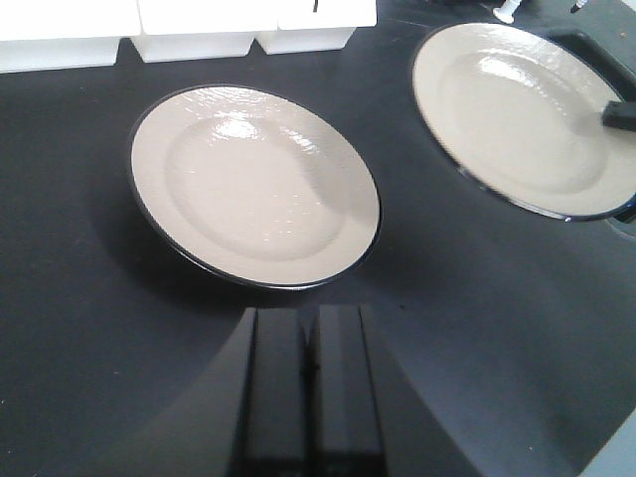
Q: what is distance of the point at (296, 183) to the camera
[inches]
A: About 17.8 in from the camera.
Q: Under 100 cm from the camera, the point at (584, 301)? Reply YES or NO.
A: YES
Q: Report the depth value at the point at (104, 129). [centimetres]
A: The point at (104, 129) sits about 46.4 cm away.
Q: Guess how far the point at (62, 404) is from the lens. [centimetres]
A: The depth is 31.5 cm.
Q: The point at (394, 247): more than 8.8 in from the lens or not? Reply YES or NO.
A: YES
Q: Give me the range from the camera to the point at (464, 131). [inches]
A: Depth: 15.4 in.
